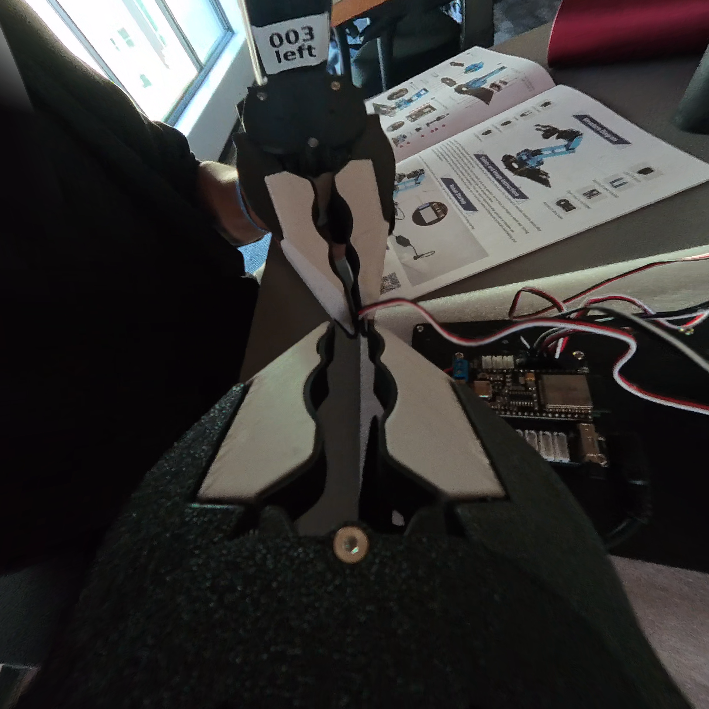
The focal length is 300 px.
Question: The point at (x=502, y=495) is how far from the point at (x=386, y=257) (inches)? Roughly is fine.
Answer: About 10 in, straight-line.

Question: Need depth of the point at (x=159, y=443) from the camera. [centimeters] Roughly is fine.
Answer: About 29 cm.

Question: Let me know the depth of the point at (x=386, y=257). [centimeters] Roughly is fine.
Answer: Estimated at 29 cm.

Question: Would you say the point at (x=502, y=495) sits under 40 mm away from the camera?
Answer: no

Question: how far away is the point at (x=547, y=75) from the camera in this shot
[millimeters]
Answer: Maybe 340 mm.

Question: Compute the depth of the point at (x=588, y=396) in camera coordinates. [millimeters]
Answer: It's about 139 mm away.

